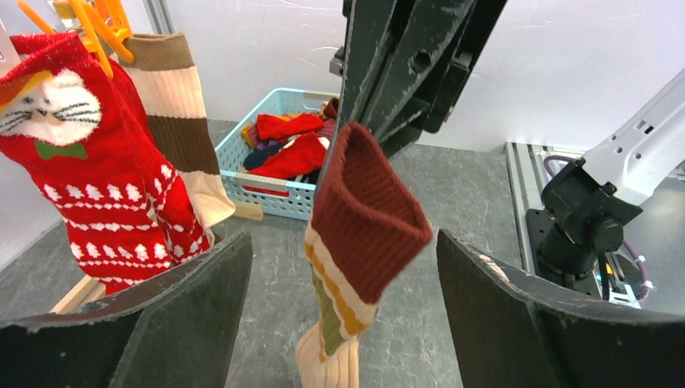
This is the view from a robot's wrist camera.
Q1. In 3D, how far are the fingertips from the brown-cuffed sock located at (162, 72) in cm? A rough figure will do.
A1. 26 cm

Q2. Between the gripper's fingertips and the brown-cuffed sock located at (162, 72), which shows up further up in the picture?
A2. the brown-cuffed sock located at (162, 72)

